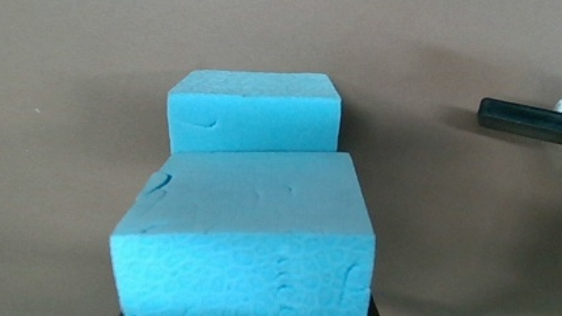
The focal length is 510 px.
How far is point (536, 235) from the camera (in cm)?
25.2
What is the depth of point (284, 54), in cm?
22.4
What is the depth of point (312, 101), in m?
0.17
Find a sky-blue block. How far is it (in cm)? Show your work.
Pixel: (222, 112)
Edge pixels: (168, 112), (339, 110)
Size in pixels = √((339 - 168)² + (112 - 110)²) = 171 px
True size ≈ 5.7 cm
Distance = focal length × true size / size in pixels = 510 × 5.7 / 171 = 17.0 cm
